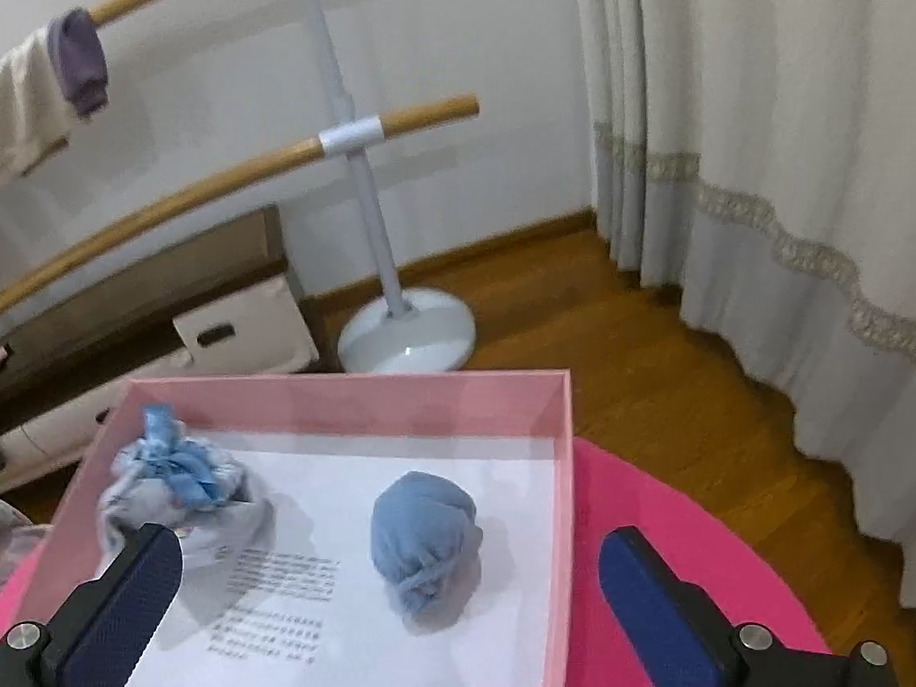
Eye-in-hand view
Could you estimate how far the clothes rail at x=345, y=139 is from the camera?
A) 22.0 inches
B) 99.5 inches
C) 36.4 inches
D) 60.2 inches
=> C
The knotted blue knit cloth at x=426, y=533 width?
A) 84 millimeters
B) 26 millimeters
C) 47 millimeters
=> C
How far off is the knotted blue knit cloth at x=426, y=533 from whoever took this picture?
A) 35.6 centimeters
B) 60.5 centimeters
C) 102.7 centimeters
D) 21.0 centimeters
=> D
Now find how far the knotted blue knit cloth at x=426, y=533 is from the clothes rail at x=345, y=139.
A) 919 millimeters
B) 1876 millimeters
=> A
